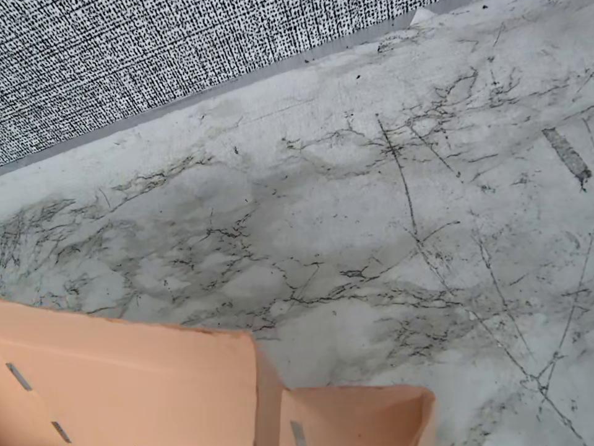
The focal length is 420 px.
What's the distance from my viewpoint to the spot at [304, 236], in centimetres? Approx. 30.2 cm
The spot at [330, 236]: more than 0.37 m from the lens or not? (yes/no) No
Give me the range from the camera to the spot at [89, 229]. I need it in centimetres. Approx. 36.4 cm
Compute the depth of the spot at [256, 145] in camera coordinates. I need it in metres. Approx. 0.356 m
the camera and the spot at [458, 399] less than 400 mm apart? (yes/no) Yes
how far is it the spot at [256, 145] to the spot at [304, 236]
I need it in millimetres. Approx. 96 mm
